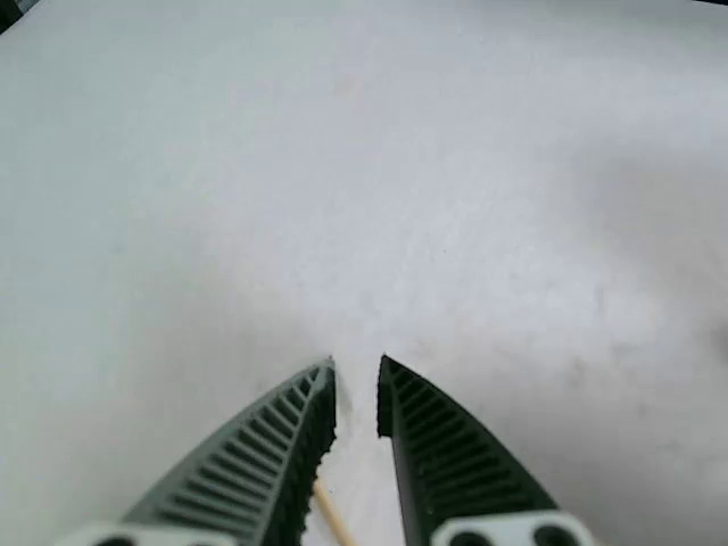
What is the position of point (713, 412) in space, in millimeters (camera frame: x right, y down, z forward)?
(138, 54, 203)

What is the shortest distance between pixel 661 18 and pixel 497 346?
264 millimetres

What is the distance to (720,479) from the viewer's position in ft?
0.621

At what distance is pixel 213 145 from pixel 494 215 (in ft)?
0.555

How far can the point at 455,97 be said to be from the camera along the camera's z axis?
311 millimetres

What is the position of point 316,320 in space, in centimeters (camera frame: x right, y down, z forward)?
(-2.2, 2.2, 24.1)

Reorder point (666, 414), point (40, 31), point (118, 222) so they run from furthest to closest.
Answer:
point (40, 31) > point (118, 222) > point (666, 414)

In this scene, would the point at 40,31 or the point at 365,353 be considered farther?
the point at 40,31

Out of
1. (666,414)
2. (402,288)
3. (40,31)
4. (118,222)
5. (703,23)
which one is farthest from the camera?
(40,31)

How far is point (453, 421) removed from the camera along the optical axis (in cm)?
10.1

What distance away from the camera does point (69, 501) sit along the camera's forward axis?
0.206 m

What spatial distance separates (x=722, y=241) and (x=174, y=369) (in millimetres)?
262

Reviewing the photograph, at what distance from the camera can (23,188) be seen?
0.991 ft

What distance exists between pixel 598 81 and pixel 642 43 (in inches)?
1.88

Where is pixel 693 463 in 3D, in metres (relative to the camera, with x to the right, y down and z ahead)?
(0.124, 0.071, 0.194)

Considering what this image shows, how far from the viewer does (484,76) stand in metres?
0.319

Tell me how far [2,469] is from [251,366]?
0.363 feet

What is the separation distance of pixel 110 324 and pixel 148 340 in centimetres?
2.3

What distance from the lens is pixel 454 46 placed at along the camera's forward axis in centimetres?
33.7

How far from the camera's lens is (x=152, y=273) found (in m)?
0.261

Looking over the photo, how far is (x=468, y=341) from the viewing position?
0.750 feet

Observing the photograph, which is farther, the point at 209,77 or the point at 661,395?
the point at 209,77

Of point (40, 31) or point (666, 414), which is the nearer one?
point (666, 414)
